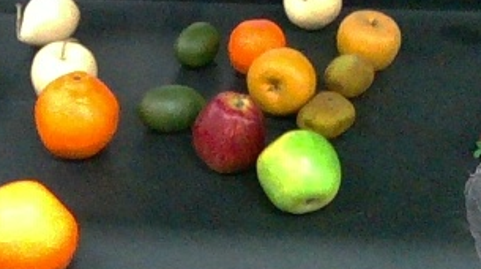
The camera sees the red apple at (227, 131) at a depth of 68 centimetres.
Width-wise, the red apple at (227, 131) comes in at 8 centimetres.
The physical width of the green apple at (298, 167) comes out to 8 centimetres.
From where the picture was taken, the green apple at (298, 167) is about 62 centimetres away.
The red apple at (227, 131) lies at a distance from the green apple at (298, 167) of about 9 centimetres.
